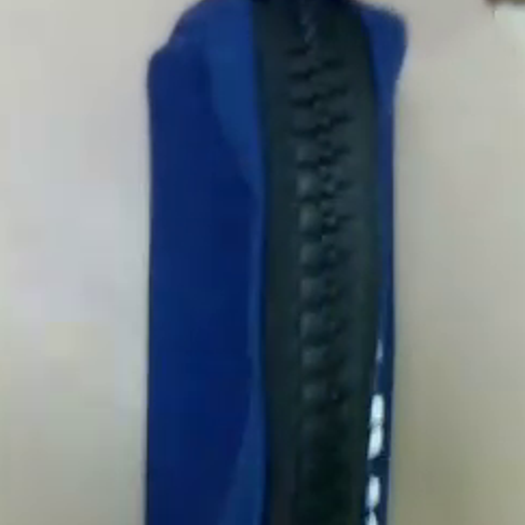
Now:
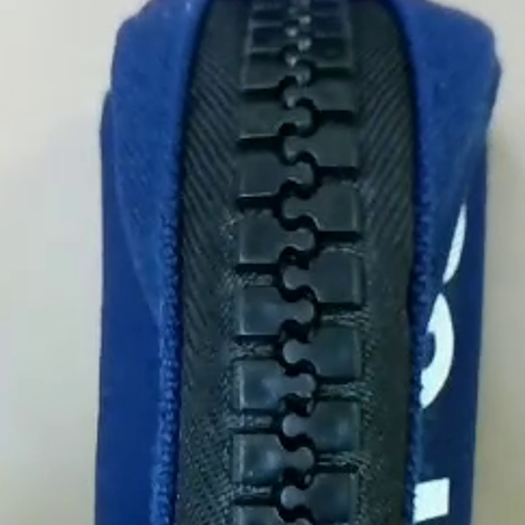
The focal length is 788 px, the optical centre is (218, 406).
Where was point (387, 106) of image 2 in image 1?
[354, 58]
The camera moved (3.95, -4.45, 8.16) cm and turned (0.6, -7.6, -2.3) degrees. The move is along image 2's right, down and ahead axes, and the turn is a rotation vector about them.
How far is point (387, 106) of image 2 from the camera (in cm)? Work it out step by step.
In image 1: (354, 58)
Lens distortion: too large to triangulate
Depth by eye: about 9.6 cm
